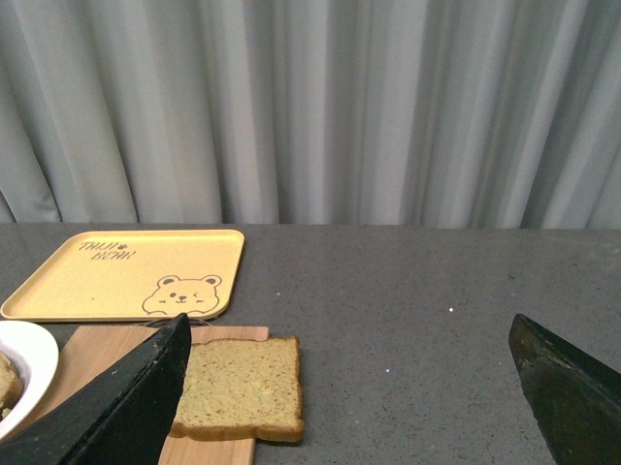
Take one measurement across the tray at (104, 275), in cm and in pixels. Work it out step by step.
Real size ≈ 30.8 cm
Opposite edges: (30, 277), (235, 273)
Apparent size = sqrt((235 - 30)^2 + (277 - 273)^2) = 205 px
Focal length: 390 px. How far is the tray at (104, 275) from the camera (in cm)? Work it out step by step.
Depth = focal length * real size / apparent size = 390 * 30.8 / 205 = 58.6 cm
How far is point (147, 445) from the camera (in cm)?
7.9
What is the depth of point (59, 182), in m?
0.715
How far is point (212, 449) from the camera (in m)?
0.343
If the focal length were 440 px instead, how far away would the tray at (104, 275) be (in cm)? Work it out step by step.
Depth = focal length * real size / apparent size = 440 * 30.8 / 205 = 66.1 cm
